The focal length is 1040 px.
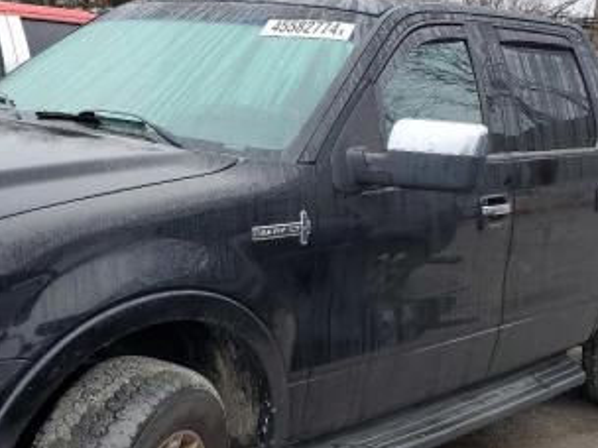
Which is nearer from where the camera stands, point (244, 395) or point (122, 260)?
point (122, 260)

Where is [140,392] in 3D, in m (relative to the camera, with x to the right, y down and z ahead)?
(-0.40, 0.43, 2.60)

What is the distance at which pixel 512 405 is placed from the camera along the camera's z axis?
4.18 metres

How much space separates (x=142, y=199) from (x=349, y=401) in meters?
1.13

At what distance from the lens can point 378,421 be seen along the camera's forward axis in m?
3.67

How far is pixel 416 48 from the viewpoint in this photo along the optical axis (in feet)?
12.2

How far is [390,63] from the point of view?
3.57 meters

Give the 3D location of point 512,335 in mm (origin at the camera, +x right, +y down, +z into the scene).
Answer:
(835, 442, 4208)

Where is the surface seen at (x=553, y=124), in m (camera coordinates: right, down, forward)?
(1.03, -0.40, 4.43)

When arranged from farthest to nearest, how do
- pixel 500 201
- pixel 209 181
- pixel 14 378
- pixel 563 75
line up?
pixel 563 75 → pixel 500 201 → pixel 209 181 → pixel 14 378

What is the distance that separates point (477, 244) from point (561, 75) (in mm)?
1163

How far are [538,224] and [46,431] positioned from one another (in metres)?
2.37

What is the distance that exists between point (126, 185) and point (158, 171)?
162mm

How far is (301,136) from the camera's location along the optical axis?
3.22 metres

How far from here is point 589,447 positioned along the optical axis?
5.08 meters

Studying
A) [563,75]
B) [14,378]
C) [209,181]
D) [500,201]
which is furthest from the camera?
[563,75]

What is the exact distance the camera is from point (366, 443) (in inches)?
139

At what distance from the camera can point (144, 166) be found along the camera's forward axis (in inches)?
114

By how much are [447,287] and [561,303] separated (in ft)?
3.26

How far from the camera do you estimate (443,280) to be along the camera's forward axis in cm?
370

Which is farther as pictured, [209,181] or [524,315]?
[524,315]

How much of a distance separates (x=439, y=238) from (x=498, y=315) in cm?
60

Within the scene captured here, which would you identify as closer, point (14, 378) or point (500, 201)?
point (14, 378)
